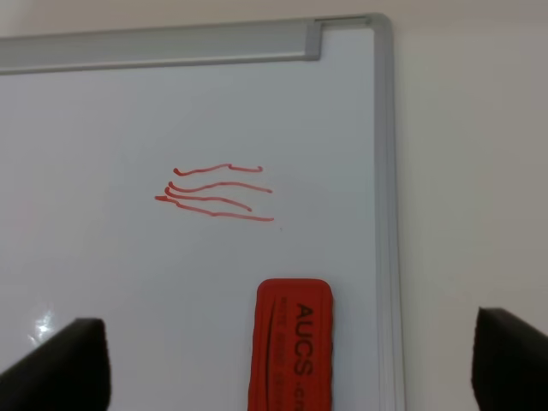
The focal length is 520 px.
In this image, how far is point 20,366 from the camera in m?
0.09

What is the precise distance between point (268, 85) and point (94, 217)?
20.6 cm

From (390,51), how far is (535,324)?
279 millimetres

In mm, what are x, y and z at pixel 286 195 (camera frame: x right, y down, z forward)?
(9, -10, 462)

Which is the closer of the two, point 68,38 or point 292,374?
point 292,374

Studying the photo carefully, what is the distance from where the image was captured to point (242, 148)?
1.597 feet

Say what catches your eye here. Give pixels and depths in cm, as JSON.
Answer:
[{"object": "eraser", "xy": [292, 342], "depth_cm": 38.1}]

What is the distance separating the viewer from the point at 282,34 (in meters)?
0.53

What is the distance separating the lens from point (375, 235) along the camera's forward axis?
1.431 feet

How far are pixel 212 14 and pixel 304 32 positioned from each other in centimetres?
11.1

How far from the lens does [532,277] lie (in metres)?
0.41

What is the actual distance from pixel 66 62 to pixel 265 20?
8.43 inches

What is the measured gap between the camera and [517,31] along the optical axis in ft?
1.67

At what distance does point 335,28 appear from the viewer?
531mm

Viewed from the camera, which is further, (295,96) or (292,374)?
(295,96)

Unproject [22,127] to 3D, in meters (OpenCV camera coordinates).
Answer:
(-0.254, -0.080, 0.527)

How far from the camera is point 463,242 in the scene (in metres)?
0.43
